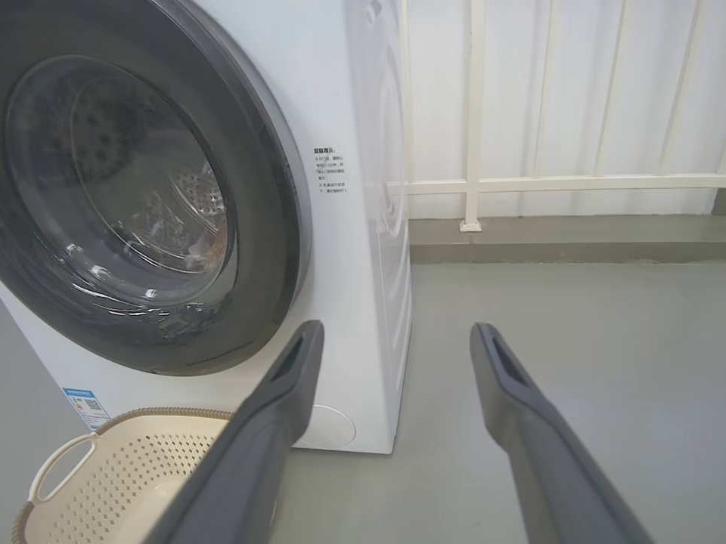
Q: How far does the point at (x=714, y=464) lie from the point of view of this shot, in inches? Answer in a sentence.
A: From the lens, the point at (x=714, y=464) is about 20.0 inches away.
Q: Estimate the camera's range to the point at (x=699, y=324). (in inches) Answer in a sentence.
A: The point at (x=699, y=324) appears at a camera distance of 31.4 inches.
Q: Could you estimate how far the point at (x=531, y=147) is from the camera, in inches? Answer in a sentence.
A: Measured from the camera, the point at (x=531, y=147) is 42.9 inches away.
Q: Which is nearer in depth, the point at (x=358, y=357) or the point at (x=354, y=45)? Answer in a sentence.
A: For the point at (x=358, y=357) versus the point at (x=354, y=45), closer to the camera is the point at (x=354, y=45).
